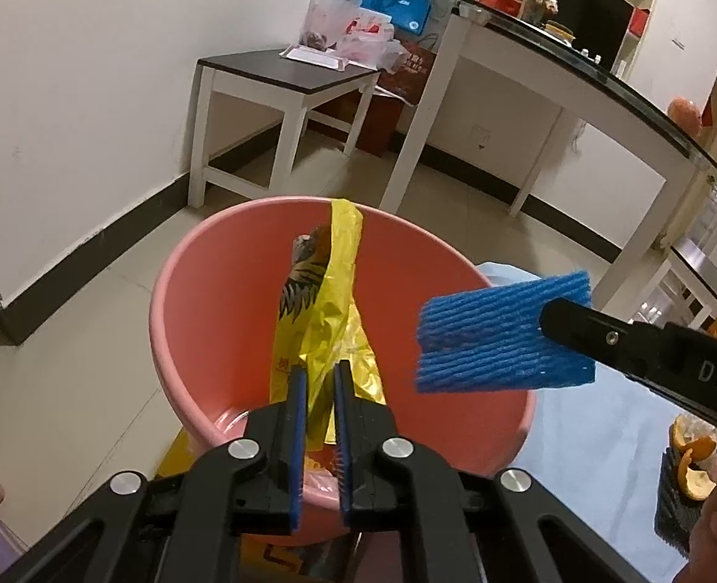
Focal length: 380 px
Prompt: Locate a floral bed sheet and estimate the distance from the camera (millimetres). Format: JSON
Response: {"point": null, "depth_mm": null}

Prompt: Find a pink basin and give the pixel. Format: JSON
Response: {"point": [193, 314]}

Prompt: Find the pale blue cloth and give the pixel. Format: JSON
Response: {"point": [623, 464]}

